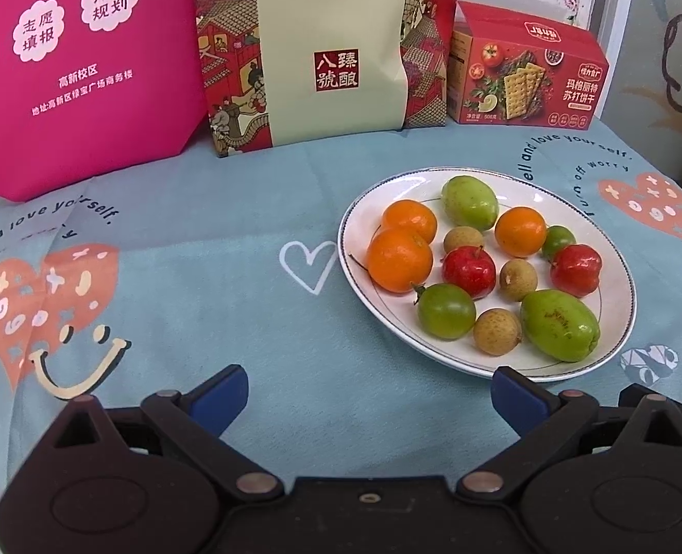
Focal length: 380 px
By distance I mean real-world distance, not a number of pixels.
How much distance lies between the point at (192, 145) and the point at (419, 248), point to point? Round it. -> 29 cm
quick q: the point at (491, 9) under 17 cm from the cam? (yes/no) -> no
How far back from the lens is the point at (470, 326)? Round it. -> 19 cm
Camera-to-point at (357, 63) range? Round it. -> 31 cm
How far apart, point to point, are the point at (491, 9) and the point at (357, 63)? Round it. -> 19 cm
Judge whether the point at (419, 248) lies more than 8.6 cm away from the camera. (yes/no) -> yes
Between the point at (192, 145) and the point at (555, 233), which is at greater depth? -> the point at (192, 145)
